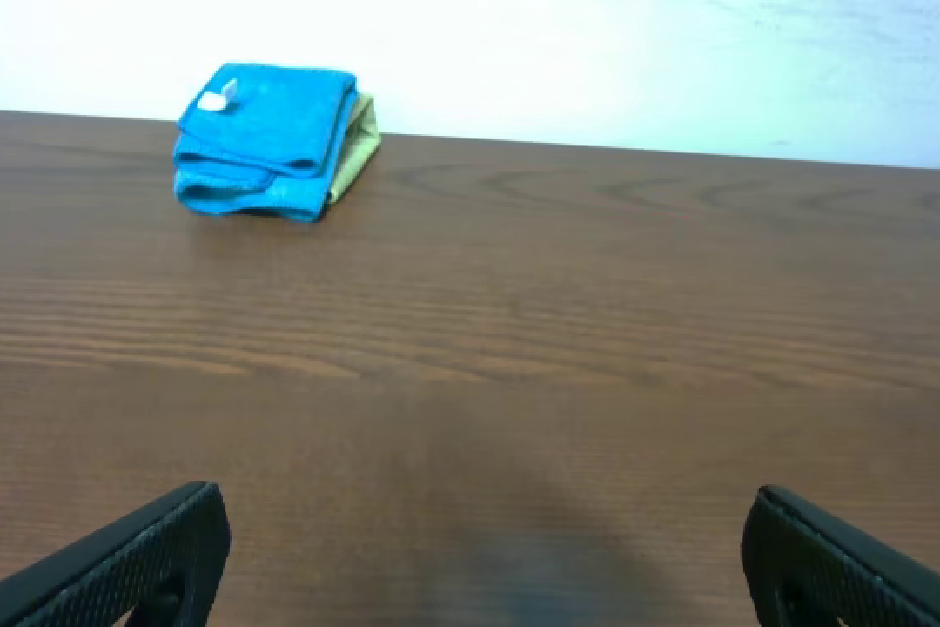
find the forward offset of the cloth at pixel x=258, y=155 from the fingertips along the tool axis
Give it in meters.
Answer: approx. 0.365 meters
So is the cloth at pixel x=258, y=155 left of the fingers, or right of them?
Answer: left
